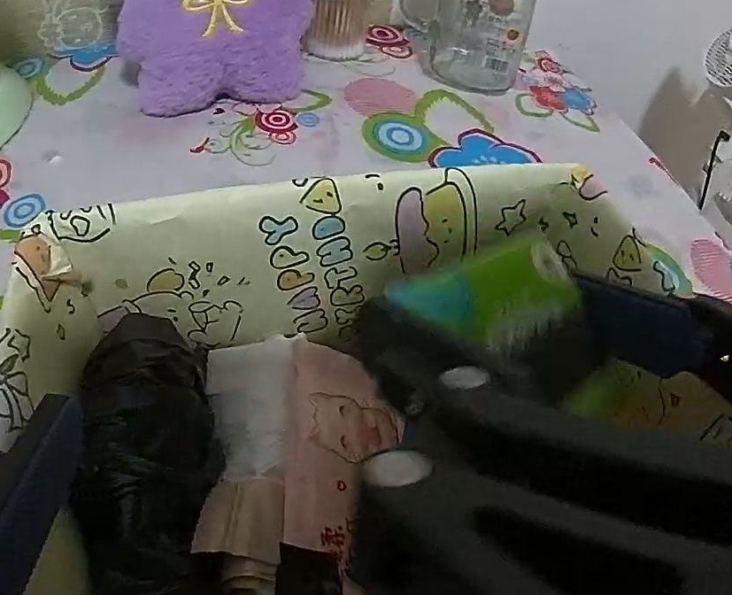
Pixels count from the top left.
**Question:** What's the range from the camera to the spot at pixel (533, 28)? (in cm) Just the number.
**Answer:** 54.2

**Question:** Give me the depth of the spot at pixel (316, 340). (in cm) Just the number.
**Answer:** 20.3

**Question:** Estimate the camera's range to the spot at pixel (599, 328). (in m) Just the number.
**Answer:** 0.141

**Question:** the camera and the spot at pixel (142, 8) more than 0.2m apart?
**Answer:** yes

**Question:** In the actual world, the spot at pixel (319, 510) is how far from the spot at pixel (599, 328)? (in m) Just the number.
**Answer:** 0.090

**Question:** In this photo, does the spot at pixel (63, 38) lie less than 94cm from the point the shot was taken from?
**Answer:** yes

